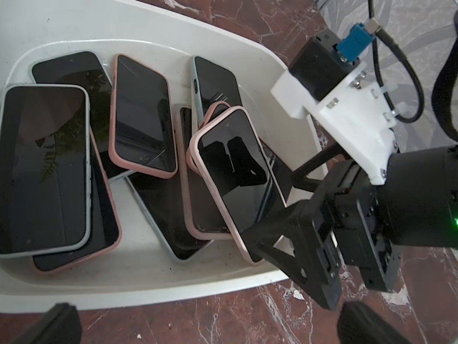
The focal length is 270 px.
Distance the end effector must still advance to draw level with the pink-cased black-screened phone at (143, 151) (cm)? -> 18.9cm
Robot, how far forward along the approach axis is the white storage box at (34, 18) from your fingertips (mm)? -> 252mm
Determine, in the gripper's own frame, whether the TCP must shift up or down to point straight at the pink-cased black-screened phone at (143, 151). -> down
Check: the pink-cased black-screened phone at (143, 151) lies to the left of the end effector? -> yes
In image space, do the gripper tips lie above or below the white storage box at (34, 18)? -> below
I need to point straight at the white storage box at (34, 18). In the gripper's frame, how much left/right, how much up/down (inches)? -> left by 7.0in, up by 3.3in
